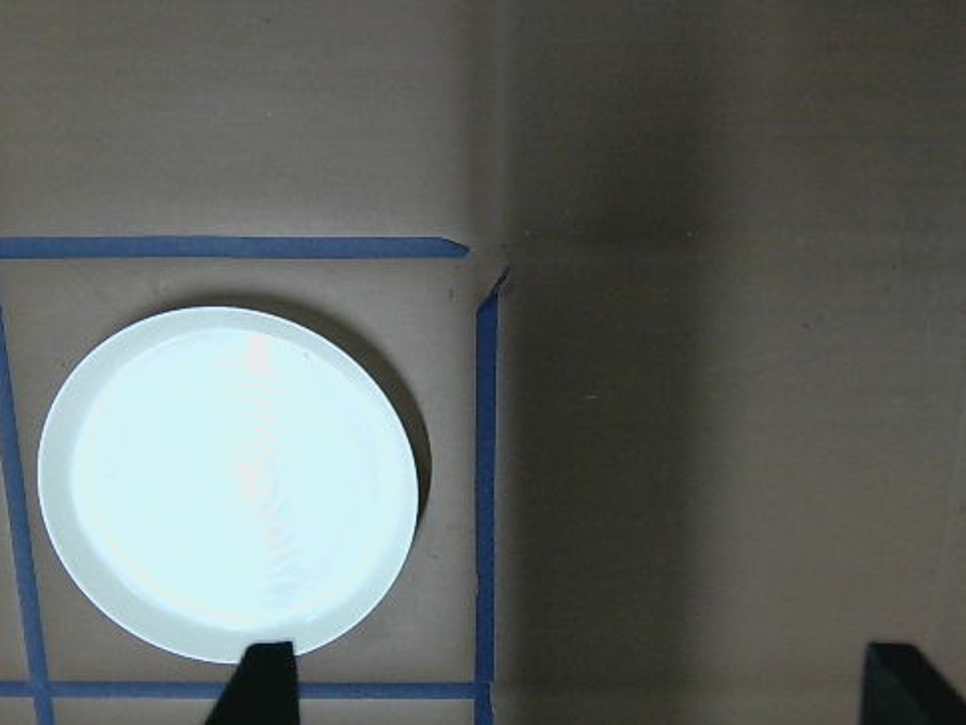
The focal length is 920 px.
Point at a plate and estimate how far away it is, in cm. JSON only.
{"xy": [228, 467], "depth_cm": 45.7}
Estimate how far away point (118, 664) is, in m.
0.49
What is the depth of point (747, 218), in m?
0.43
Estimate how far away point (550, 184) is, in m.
0.42
